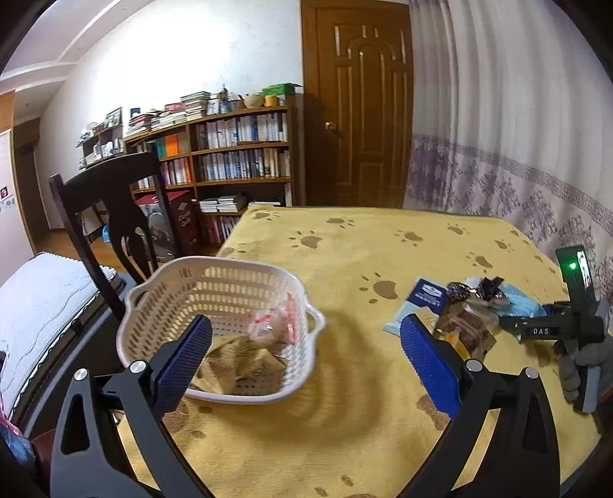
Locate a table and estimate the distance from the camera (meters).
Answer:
(345, 441), 0.154 meters

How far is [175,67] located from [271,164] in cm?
138.8

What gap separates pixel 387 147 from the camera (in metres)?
1.59

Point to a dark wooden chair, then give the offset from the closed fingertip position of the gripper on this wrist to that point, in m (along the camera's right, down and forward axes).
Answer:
(111,215), offset (-0.535, -0.135, 0.358)

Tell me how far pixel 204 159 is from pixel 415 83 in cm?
165.8

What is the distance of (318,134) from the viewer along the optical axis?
162.8 cm

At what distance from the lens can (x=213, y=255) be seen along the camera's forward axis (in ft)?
6.19

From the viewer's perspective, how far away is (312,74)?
4.551 feet

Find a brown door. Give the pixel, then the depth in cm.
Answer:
(358, 111), 149.6 cm

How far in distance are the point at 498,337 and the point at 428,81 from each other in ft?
4.91

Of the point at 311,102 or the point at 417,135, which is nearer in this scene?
the point at 417,135

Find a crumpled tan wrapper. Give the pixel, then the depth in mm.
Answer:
(238, 360), 175 mm

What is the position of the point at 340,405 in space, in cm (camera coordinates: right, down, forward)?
(3.4, 14.6, 18.6)

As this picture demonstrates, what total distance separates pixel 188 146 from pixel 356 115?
4.265 feet

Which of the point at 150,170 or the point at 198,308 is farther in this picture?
the point at 150,170

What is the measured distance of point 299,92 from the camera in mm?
1469

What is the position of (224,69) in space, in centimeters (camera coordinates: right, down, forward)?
(-64.1, -145.9, 140.5)

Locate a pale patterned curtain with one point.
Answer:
(517, 134)

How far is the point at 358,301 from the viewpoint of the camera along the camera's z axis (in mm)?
312

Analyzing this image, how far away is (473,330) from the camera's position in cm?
22.7

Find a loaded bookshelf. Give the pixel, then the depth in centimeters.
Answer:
(230, 161), 164.7 centimeters

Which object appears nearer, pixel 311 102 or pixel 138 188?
pixel 311 102

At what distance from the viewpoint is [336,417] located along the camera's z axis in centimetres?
17.6
